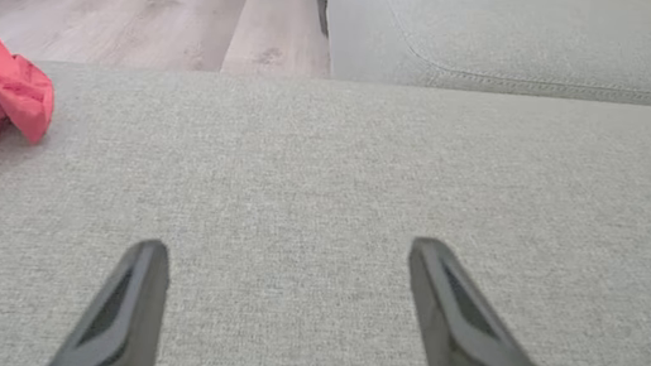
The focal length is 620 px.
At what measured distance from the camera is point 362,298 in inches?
9.05

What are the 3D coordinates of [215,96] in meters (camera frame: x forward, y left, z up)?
(0.396, 0.071, 0.055)

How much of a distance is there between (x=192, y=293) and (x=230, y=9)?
6.208 feet

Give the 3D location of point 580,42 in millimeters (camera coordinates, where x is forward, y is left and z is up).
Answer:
(699, -278, 154)

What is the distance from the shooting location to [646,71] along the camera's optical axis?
67.0 centimetres

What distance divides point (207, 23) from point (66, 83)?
151.5 cm

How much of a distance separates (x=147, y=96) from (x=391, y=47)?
43.8 centimetres

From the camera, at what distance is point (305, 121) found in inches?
14.33

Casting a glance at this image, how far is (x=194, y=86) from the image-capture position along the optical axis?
41.6cm

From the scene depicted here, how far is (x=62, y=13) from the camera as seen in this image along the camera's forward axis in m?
1.77

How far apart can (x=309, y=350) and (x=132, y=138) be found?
17.3cm

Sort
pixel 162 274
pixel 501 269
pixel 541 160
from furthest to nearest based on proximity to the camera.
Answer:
pixel 541 160, pixel 501 269, pixel 162 274

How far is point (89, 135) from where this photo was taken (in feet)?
1.06

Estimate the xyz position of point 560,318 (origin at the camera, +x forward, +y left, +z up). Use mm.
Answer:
(232, -87, -51)

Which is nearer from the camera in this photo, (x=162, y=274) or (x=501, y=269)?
(x=162, y=274)

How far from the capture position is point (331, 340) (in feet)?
0.69

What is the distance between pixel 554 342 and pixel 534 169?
0.13m

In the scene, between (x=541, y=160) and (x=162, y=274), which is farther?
(x=541, y=160)

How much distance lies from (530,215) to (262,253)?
0.422 ft

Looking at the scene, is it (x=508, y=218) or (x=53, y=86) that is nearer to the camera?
(x=508, y=218)

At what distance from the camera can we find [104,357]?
0.247 feet

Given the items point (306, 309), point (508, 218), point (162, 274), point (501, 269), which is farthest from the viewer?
point (508, 218)

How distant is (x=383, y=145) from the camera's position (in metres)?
0.34
